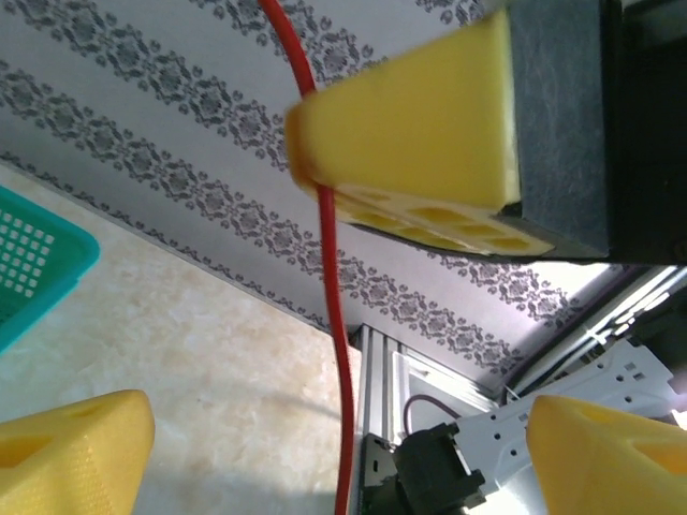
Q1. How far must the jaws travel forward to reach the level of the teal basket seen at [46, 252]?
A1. 0.305 m

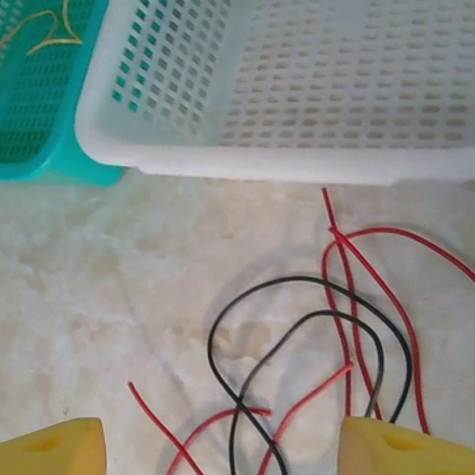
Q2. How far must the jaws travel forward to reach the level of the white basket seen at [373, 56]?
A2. 0.307 m

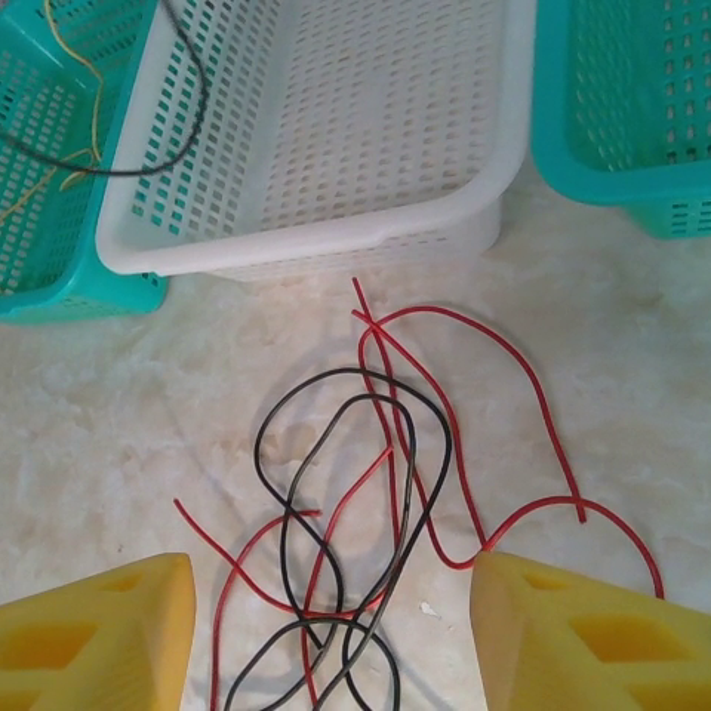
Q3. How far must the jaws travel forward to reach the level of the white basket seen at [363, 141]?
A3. 0.371 m

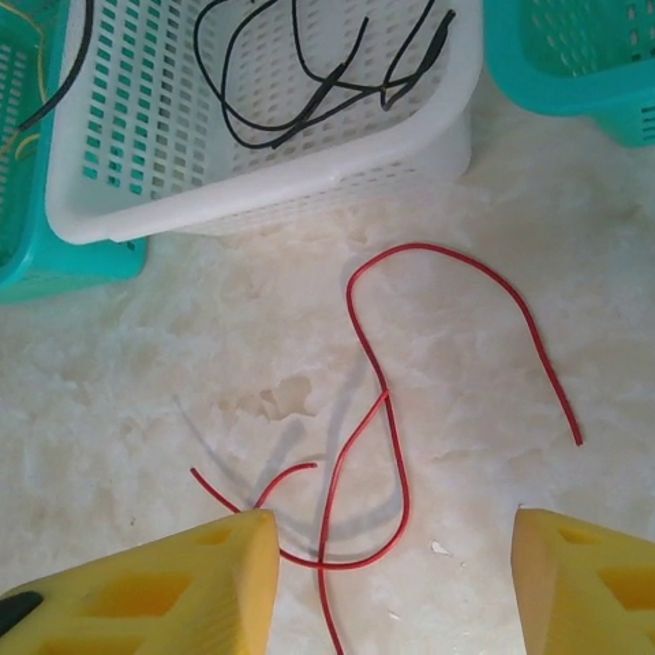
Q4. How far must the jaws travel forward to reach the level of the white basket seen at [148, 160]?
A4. 0.301 m

